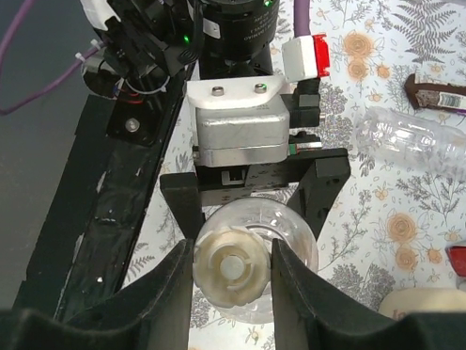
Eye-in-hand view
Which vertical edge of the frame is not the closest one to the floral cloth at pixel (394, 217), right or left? Left.
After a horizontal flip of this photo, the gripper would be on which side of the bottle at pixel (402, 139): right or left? Right.
